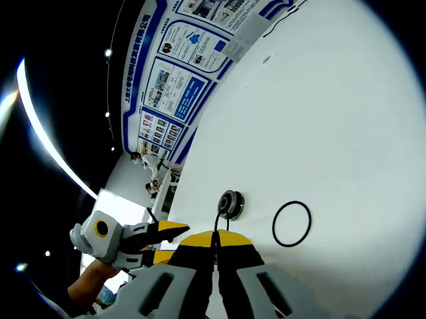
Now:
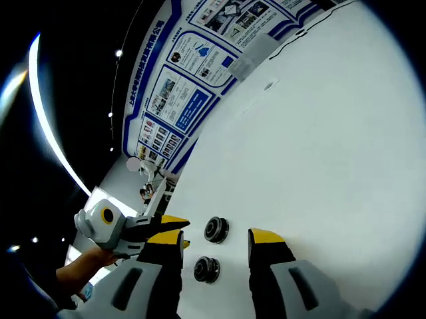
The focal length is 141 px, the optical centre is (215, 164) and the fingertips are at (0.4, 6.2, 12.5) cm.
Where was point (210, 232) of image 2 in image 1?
[224, 207]
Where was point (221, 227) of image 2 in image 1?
[236, 201]
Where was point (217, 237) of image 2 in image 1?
[233, 212]
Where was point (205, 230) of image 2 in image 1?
[218, 207]
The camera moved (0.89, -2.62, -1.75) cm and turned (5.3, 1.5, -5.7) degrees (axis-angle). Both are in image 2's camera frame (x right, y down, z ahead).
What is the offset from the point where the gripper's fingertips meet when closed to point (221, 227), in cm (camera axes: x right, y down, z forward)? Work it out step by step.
Same point in image 1: (236, 201)
Lens distortion: too large to triangulate
Depth by eye ≈ 19.1 cm
Right of the camera ≈ 0.8 cm
Down from the camera ≈ 9.2 cm
Offset = (right, down, depth) − fingertips = (0.8, 9.2, 19.1) − (0.4, 6.2, 12.5) = (0.4, 3.0, 6.6) cm
Between the fingers? no
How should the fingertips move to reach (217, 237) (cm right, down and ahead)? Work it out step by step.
Same point in image 1: (233, 212)
Lens distortion: small
Corrected for the turn = (233, 212) rotated by (-5.3, -1.5, 5.7) degrees = (224, 228)
Parallax in y = 228 − 237 = -9 px, too small to triangulate
Depth by eye ≈ 18.8 cm
Right of the camera ≈ 0.3 cm
Down from the camera ≈ 10.7 cm
Offset = (right, down, depth) − fingertips = (0.3, 10.7, 18.8) − (0.4, 6.2, 12.5) = (-0.1, 4.5, 6.3) cm
Between the fingers? no
